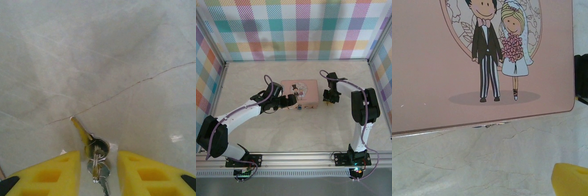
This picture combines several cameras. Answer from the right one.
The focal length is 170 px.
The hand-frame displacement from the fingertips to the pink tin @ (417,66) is 3.3 cm left, 4.6 cm up and 4.5 cm forward.
